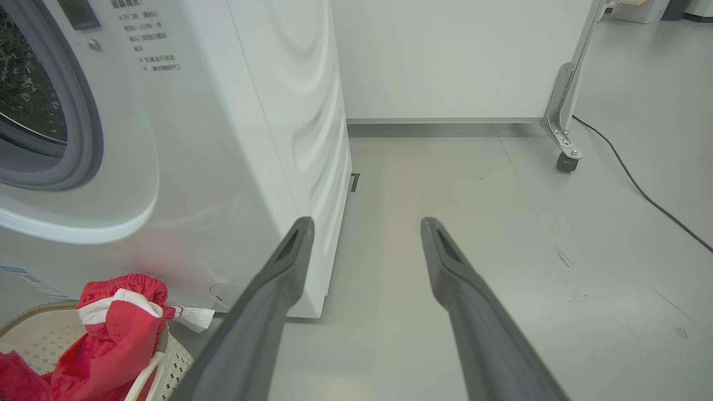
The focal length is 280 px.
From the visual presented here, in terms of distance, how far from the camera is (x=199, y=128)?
226mm

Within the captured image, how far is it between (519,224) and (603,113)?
766 millimetres

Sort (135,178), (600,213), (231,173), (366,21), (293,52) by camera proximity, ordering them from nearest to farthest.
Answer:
(231,173)
(135,178)
(293,52)
(600,213)
(366,21)

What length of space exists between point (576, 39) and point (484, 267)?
660mm

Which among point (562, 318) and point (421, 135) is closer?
point (562, 318)

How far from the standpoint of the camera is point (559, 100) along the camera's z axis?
0.78 m

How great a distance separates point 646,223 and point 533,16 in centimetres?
56.8

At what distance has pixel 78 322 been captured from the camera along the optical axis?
0.42 metres

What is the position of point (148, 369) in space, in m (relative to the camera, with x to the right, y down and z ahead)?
(-0.243, 0.175, 0.321)

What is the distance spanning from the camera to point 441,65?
772mm

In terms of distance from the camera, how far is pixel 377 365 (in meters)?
0.45

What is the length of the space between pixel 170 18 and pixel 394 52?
28.68 inches

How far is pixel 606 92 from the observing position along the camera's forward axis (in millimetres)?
1110

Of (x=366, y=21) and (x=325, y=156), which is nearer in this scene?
(x=325, y=156)

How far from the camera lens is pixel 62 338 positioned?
437 mm

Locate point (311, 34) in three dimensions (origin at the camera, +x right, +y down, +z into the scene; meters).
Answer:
(-0.064, -0.291, 0.417)

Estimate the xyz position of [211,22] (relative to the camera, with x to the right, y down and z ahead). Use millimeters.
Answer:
(-99, -142, 190)

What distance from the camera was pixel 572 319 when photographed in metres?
0.47

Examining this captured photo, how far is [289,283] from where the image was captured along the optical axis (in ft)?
0.27

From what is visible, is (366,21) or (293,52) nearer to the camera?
(293,52)

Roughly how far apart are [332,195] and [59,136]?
428 mm

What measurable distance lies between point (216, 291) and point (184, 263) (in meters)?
0.08

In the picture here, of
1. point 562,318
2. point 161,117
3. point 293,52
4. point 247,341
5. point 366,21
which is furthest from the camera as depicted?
point 366,21
